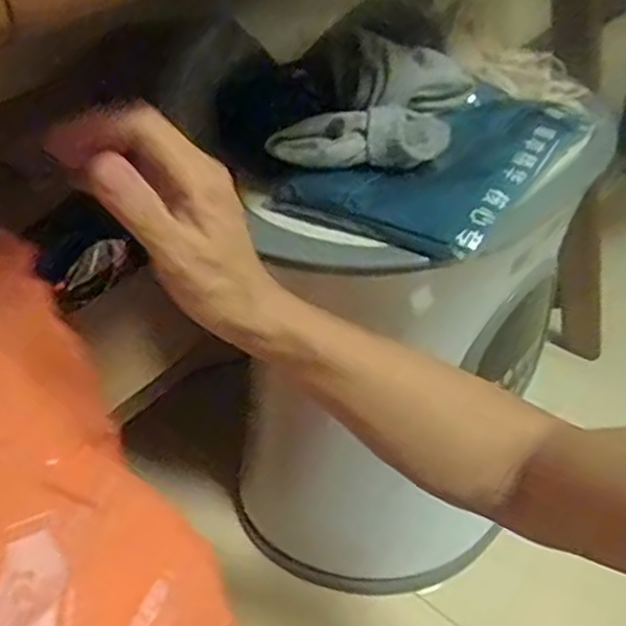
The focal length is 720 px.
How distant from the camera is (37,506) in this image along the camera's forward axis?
1.342 feet

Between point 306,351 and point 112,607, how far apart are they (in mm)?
216

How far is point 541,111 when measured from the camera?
59.7 cm

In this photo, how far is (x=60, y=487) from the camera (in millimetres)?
425

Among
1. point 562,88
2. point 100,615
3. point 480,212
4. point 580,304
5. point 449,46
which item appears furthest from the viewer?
point 580,304

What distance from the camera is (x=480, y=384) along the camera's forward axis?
0.438m

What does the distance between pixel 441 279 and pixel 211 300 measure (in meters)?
0.294

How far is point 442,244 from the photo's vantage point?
488 mm

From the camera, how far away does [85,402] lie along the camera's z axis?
1.450 feet

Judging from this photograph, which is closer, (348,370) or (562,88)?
(348,370)

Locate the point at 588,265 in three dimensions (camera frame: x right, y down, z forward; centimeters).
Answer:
(42.0, -7.2, 112.4)

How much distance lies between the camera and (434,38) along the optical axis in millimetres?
784

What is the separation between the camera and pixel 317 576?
76.3 centimetres

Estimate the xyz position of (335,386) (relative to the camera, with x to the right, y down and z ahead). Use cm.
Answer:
(1.2, 4.0, 39.6)

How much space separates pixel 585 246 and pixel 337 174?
0.701 metres

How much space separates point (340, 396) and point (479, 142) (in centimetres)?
28.0

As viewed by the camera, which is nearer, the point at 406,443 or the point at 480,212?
the point at 406,443

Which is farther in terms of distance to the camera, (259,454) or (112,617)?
(259,454)

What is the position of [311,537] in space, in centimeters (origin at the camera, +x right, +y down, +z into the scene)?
(-0.2, 24.8, 79.3)

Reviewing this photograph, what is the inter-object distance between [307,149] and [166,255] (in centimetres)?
25.5

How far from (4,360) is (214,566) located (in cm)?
23.6

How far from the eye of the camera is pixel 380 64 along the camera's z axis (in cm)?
57.7

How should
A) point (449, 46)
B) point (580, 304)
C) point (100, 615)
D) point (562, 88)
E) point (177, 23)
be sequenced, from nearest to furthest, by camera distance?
point (100, 615) < point (177, 23) < point (562, 88) < point (449, 46) < point (580, 304)
